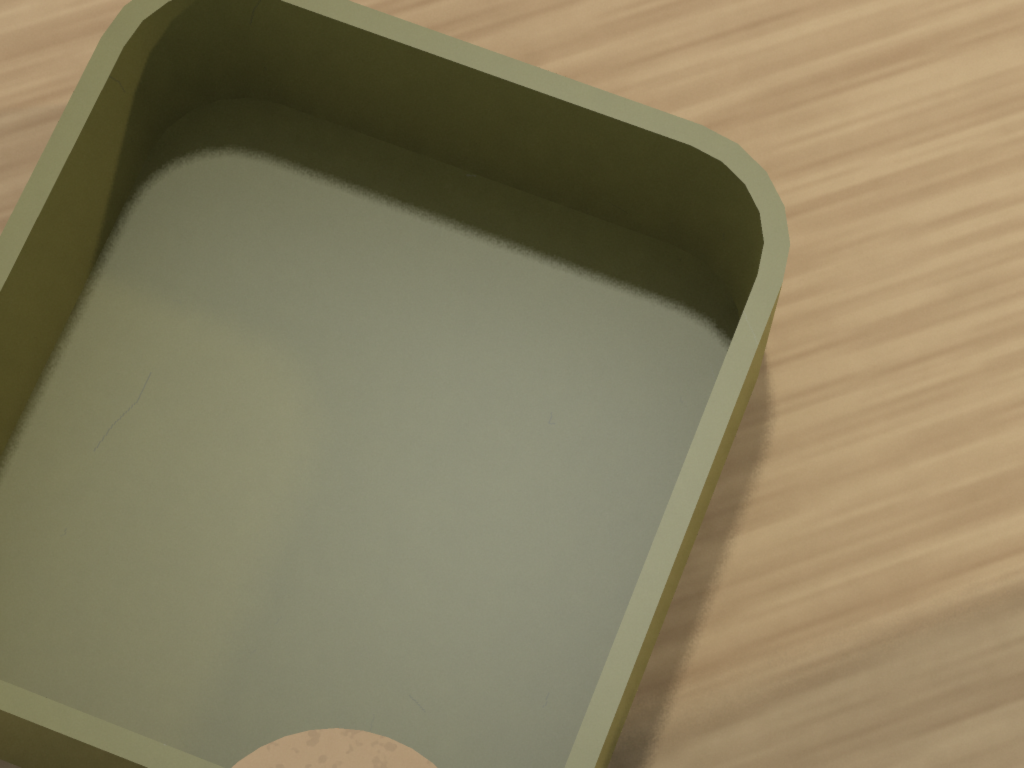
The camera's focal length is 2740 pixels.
Operator: please estimate depth for the spot at pixel (359, 347)
Report lengths in mm. Format: JSON
Robot: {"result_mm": 609}
Operator: Checking: how far is the spot at pixel (322, 287) from the spot at pixel (468, 585) (mm)? Format: JSON
Robot: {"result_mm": 77}
Operator: In this image, is the spot at pixel (709, 162) over 300 mm away from the camera? Format: JSON
Robot: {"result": true}
Operator: please estimate depth for the spot at pixel (322, 287)
Report lengths in mm. Format: JSON
Robot: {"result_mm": 614}
Operator: Less than 800 mm from the camera: is that where the spot at pixel (41, 178) is? Format: JSON
Robot: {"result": true}
